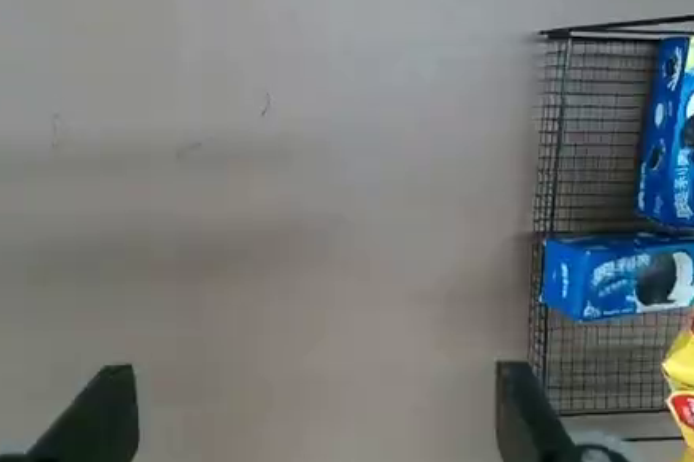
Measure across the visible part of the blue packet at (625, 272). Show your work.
True span: about 6.8 cm
Opposite edges: (624, 236), (627, 315)
Apparent span = sqrt((627 - 624)^2 + (315 - 236)^2) = 79 px
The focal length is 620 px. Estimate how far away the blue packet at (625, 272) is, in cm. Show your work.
Depth = focal length * true span / apparent span = 620 * 6.8 / 79 = 53.4 cm
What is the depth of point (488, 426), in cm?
64.2
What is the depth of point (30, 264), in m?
0.583
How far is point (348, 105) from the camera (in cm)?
58.7
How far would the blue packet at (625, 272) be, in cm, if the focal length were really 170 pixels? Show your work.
Depth = focal length * true span / apparent span = 170 * 6.8 / 79 = 14.6 cm
